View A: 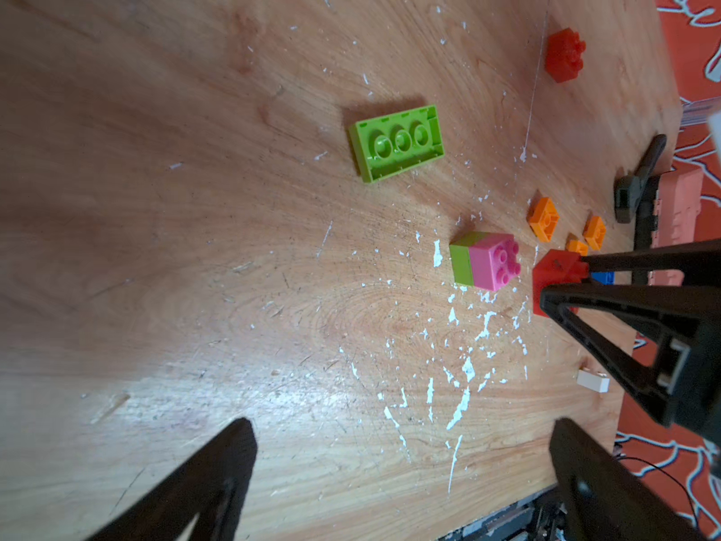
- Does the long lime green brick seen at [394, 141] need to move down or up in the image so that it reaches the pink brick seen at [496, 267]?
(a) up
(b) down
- b
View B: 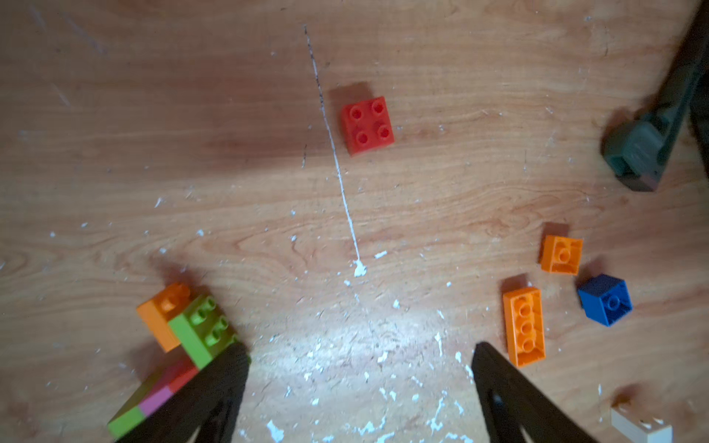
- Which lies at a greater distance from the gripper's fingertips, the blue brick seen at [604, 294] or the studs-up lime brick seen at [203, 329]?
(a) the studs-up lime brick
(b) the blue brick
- b
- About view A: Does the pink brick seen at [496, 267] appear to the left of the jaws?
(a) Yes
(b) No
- b
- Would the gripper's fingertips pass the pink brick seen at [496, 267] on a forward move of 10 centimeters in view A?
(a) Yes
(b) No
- b
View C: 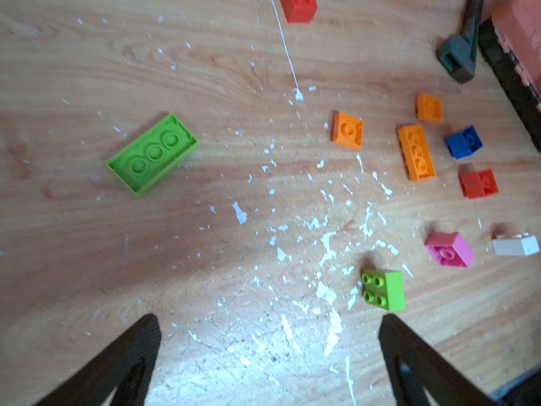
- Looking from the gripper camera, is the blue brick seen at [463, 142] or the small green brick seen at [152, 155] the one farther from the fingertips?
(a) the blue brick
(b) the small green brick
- a
